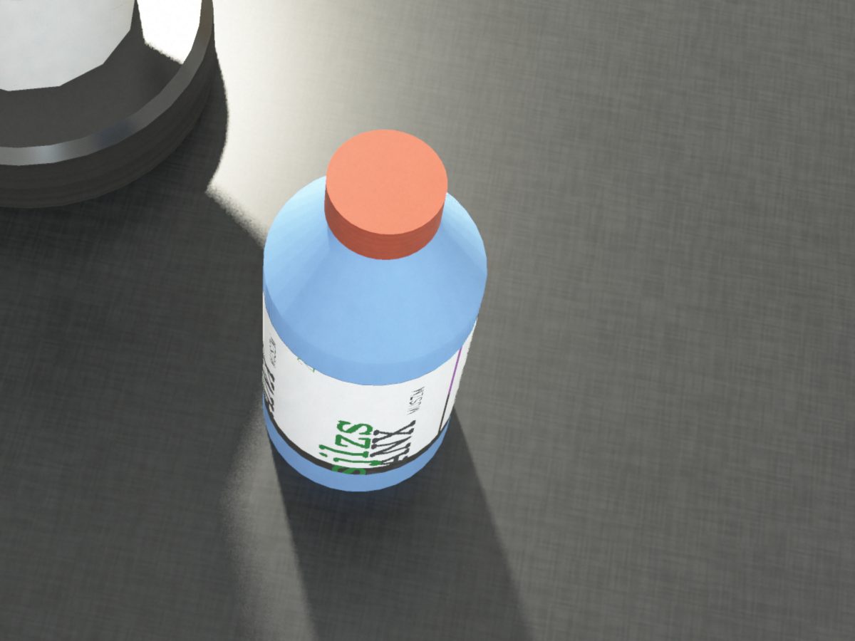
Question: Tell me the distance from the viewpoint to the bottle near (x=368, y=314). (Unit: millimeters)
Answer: 410

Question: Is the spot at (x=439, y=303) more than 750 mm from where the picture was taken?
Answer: no

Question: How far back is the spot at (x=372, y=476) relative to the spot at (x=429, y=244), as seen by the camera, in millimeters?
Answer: 86

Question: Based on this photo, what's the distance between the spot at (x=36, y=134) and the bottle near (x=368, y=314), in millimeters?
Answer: 159

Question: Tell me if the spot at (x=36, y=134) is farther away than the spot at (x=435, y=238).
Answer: yes

